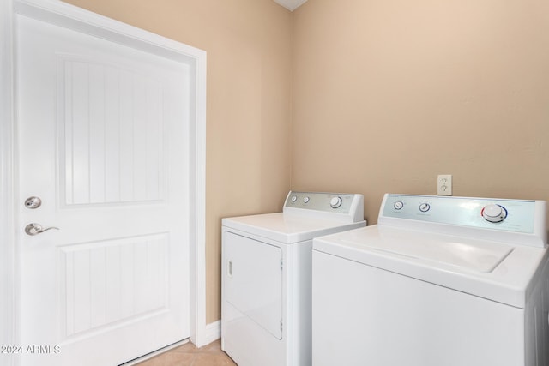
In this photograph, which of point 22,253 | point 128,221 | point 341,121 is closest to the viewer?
point 22,253

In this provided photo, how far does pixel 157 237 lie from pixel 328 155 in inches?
51.8

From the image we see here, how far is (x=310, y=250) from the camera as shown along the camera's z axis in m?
1.28

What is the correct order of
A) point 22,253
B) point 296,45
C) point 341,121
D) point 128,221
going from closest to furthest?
point 22,253
point 128,221
point 341,121
point 296,45

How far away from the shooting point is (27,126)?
1.23 metres

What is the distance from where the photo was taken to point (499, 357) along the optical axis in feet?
2.11

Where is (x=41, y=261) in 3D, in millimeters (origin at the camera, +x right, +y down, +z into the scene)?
(-1160, 389, 1275)

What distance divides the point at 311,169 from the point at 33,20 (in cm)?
182

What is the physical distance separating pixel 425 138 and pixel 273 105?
1.15 metres

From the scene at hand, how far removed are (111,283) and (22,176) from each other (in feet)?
2.31

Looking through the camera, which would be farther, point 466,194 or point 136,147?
point 136,147

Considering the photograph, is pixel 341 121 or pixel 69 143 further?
pixel 341 121

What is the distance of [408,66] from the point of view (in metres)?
1.51

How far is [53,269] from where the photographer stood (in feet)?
4.28

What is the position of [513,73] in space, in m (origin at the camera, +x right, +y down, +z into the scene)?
(1.09, -0.50, 1.17)

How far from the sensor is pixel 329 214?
1.61 metres

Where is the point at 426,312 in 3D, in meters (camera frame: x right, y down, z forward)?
(0.45, 0.39, 0.76)

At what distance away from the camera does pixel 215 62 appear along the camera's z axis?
175 cm

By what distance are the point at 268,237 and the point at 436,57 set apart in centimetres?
133

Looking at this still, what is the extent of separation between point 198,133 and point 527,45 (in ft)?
5.64

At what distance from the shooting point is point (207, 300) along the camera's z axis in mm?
1728

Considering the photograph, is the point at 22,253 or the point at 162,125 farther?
the point at 162,125

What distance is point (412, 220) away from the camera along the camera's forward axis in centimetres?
130
